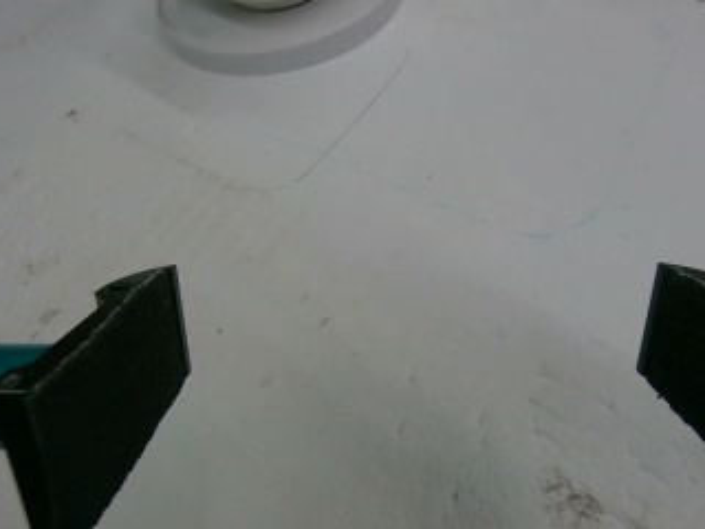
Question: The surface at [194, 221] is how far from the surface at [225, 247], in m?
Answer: 0.025m

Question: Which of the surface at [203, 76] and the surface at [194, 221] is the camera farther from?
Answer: The surface at [203, 76]

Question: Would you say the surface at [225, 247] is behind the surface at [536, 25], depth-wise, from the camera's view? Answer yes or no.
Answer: No

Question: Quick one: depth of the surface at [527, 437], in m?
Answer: 0.164m

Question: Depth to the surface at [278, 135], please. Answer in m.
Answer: 0.261m

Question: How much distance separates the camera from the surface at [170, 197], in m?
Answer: 0.246m

